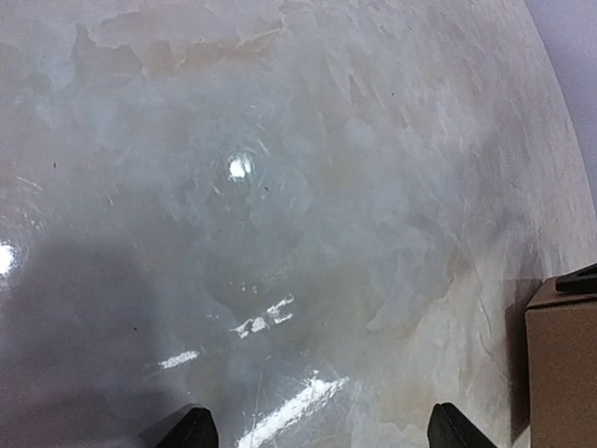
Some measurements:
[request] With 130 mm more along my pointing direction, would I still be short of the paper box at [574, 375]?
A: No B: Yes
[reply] A: No
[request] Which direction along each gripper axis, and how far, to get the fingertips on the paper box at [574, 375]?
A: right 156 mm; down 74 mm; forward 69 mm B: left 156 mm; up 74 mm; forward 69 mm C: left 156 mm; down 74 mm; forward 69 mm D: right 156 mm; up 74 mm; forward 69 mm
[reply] A: right 156 mm; down 74 mm; forward 69 mm
